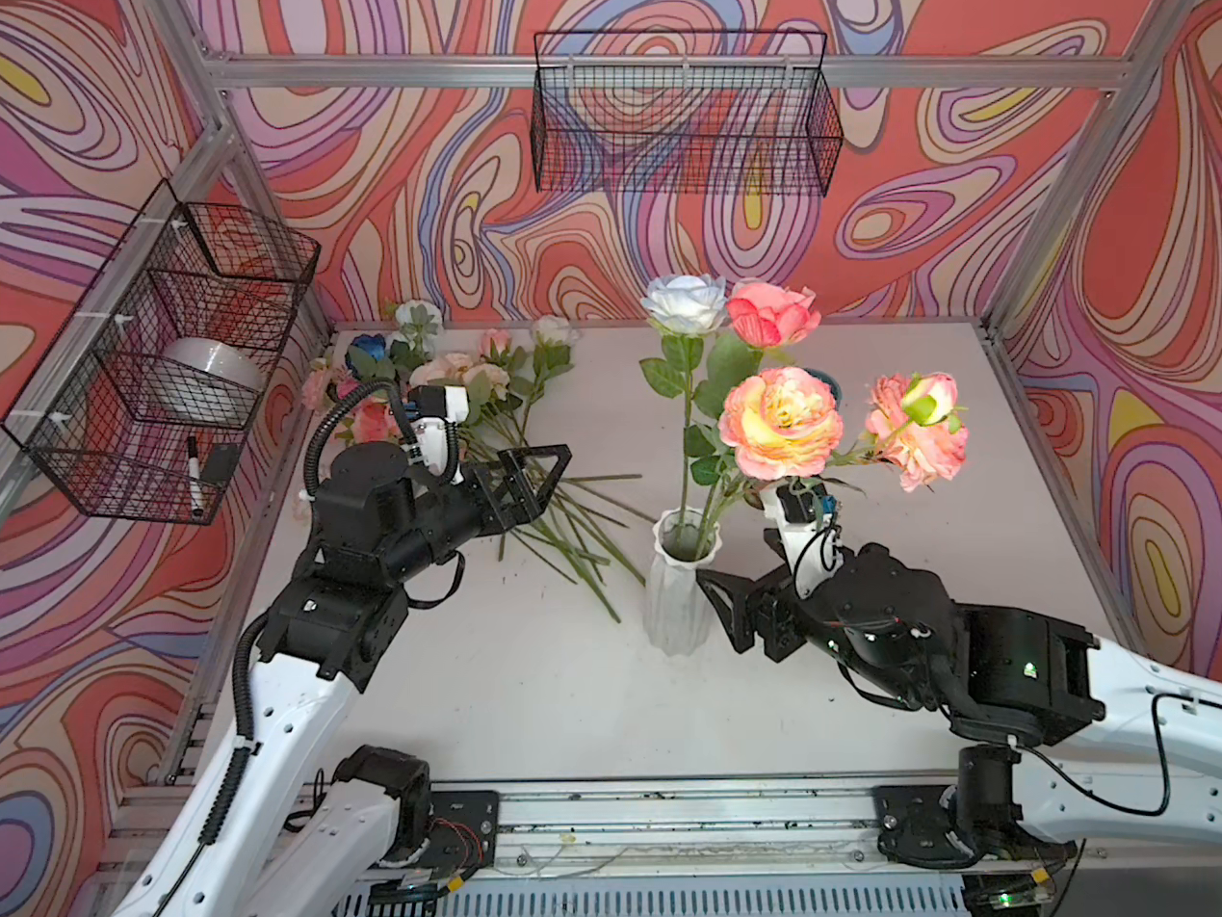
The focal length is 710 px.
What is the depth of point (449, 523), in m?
0.603
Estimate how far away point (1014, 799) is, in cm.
63.5
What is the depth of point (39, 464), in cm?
62.7
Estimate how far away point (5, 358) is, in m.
0.641
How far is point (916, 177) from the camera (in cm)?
109.0
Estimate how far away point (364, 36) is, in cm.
90.6
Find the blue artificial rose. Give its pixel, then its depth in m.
(374, 345), 1.081 m
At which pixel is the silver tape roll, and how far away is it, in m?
(212, 360), 0.744 m
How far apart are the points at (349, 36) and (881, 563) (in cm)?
88.9
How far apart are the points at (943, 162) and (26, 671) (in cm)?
126.7
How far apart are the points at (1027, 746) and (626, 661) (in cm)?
50.8
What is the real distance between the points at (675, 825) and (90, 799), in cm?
59.8
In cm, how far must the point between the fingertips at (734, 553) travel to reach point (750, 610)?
9.7
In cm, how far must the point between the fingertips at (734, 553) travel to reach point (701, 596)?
9.9
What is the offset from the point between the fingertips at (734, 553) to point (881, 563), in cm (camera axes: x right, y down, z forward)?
7.3, -3.5, -18.4
